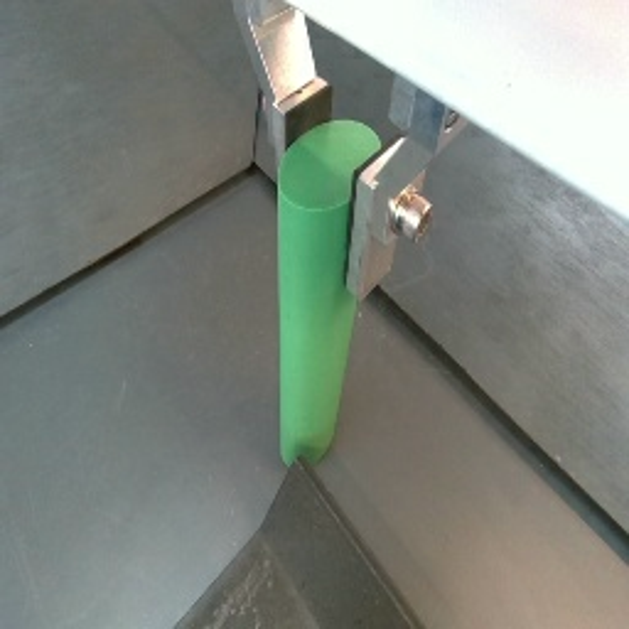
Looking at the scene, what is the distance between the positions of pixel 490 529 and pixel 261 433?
0.140m

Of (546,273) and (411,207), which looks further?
(546,273)

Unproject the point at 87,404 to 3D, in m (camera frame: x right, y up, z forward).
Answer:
(-0.143, -0.043, 0.249)

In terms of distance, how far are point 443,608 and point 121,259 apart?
29.1cm

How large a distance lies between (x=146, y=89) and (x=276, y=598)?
0.300 meters

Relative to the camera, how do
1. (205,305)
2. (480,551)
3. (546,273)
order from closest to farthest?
(480,551) < (546,273) < (205,305)

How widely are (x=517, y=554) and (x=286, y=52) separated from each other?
0.732ft

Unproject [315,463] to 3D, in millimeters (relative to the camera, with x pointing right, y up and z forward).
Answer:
(5, -66, 232)

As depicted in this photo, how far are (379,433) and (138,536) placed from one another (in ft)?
0.485

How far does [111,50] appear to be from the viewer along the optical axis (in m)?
0.300

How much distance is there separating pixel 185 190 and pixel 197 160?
0.023 meters

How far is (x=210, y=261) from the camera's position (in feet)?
1.032

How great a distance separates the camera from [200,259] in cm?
31.5

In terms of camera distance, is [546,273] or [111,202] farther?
[111,202]

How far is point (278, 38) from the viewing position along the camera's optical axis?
4.80 inches

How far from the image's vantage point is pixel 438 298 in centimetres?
26.8

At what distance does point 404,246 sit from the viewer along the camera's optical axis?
0.283 m

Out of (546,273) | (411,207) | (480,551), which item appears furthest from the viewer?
(546,273)

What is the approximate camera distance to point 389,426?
0.248 meters

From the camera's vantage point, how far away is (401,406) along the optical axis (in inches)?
10.03

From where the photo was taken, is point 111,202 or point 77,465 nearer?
point 77,465

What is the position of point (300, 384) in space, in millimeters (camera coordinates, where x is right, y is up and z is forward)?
(-3, -24, 183)

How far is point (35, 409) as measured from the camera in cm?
24.6
